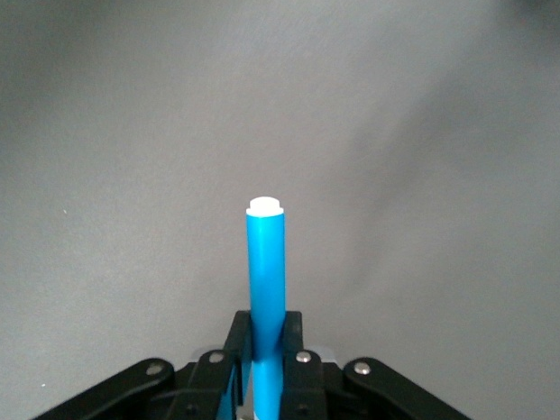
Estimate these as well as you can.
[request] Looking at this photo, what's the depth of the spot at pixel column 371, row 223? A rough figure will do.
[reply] Approximately 31 cm
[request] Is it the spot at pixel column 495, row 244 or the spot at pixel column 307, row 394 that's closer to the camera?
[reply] The spot at pixel column 307, row 394
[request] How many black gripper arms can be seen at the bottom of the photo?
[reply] There are two black gripper arms.
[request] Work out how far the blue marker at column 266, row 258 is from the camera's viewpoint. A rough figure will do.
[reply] Approximately 14 cm
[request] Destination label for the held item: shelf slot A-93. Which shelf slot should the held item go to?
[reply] The held item should go to shelf slot A-93.
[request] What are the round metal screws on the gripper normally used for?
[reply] Fastening parts together.
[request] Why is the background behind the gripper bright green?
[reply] The background isn't bright green; it is a plain grey.
